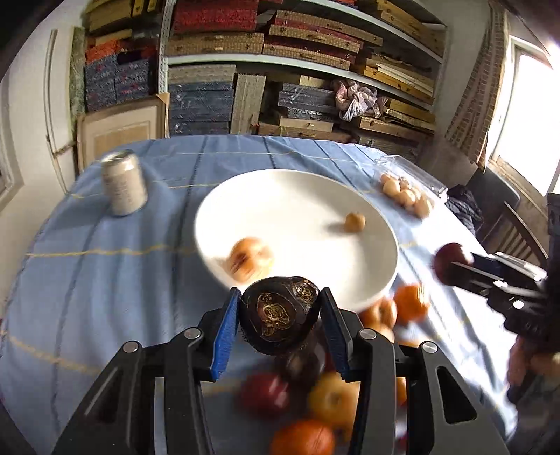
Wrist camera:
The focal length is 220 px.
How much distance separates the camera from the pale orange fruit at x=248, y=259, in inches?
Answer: Its depth is about 7.6 inches.
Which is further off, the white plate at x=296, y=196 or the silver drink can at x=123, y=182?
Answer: Probably the white plate.
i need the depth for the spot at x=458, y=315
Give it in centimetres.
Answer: Estimated at 22.3 centimetres.
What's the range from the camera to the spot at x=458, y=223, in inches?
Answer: Approximately 16.7 inches.
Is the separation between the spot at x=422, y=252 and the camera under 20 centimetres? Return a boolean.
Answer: False
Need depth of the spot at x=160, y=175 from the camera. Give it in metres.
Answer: Around 0.366 metres.
